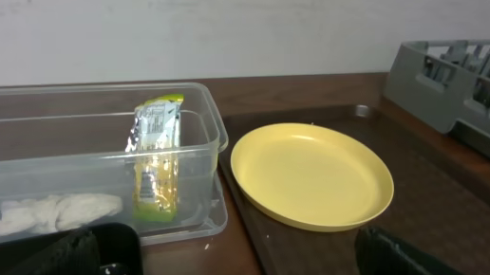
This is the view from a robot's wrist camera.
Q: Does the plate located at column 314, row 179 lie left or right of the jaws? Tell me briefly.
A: right
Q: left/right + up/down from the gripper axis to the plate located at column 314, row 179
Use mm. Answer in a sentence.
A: It's 106 mm right and 137 mm down.
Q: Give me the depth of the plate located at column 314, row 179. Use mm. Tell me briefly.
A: Depth: 365 mm.
